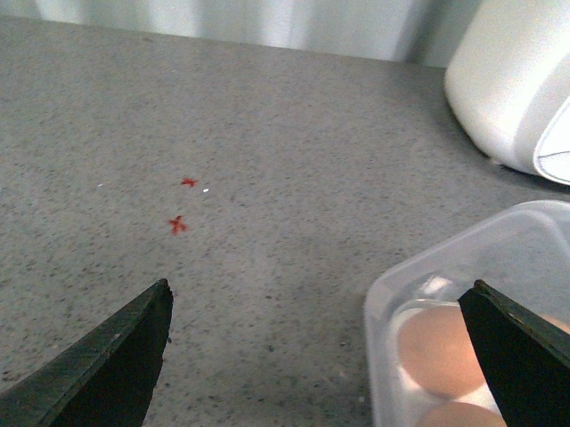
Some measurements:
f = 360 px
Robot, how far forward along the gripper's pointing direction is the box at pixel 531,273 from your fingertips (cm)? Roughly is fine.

About 14 cm.

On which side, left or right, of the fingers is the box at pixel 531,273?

Right.

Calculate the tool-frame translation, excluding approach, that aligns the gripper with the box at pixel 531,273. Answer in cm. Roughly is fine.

Right 18 cm, then down 10 cm.

